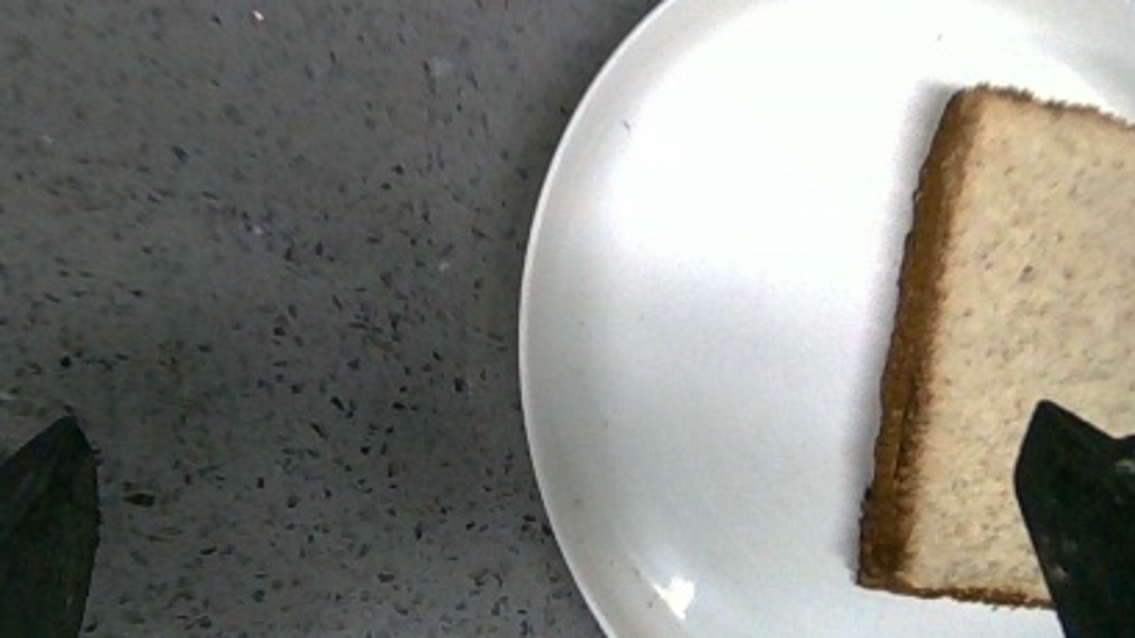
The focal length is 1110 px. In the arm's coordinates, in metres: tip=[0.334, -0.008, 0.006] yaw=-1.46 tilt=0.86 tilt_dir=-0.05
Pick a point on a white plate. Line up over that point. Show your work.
White plate: pixel (709, 287)
Spot straight below the gripper: (372, 531)
Gap right in the picture ≈ 0.068 m
Gap up in the picture ≈ 0.051 m
Picture right, in the arm's axes = (cos(yaw), sin(yaw)) = (cos(-1.46), sin(-1.46)) = (0.111, -0.994)
Picture up, in the arm's axes = (-sin(yaw), cos(yaw)) = (0.994, 0.111)
Move = gap right × picture right + gap up × picture up = 0.068 × (0.111, -0.994) + 0.051 × (0.994, 0.111) = (0.058, -0.062) m
Target = tip + move = (0.334, -0.008) + (0.058, -0.062) = (0.392, -0.070) m
Distance to move = √(0.058² + (-0.062)²) = 0.085 m
Already lined up (within 0.02 m)? 0.085 ≥ 0.02, so no
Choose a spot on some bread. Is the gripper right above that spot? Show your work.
Bread: pixel (1122, 273)
Spot straight below the gripper: (372, 531)
Gap right in the picture ≈ 0.154 m
Gap up in the picture ≈ 0.055 m
Picture right, in the arm's axes = (cos(yaw), sin(yaw)) = (cos(-1.46), sin(-1.46)) = (0.111, -0.994)
Picture up, in the arm's axes = (-sin(yaw), cos(yaw)) = (0.994, 0.111)
Move = gap right × picture right + gap up × picture up = 0.154 × (0.111, -0.994) + 0.055 × (0.994, 0.111) = (0.072, -0.147) m
Target = tip + move = (0.334, -0.008) + (0.072, -0.147) = (0.406, -0.155) m
Distance to move = √(0.072² + (-0.147)²) = 0.164 m
Lined up (within 0.02 m)? 0.164 ≥ 0.02, so no
